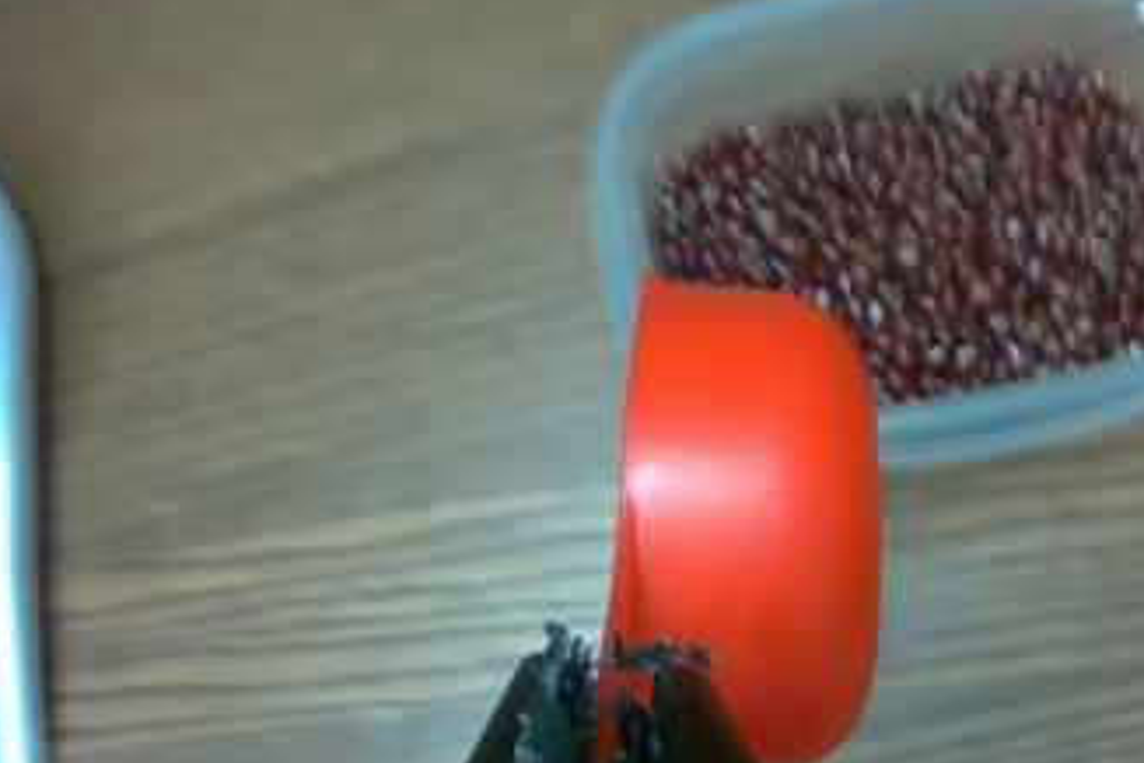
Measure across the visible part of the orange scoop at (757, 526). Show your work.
Real span ≈ 2.8 cm
Edge pixels: (620, 514), (878, 538)
Span in pixels = sqrt((878 - 620)^2 + (538 - 514)^2) = 259 px
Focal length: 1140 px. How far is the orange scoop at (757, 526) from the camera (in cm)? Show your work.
Depth = focal length * real span / span in pixels = 1140 * 2.8 / 259 = 12.3 cm
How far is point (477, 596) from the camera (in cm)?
31.4
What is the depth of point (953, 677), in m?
0.29
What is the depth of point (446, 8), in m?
0.38
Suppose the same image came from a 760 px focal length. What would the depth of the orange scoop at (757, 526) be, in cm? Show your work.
Depth = focal length * real span / span in pixels = 760 * 2.8 / 259 = 8.2 cm
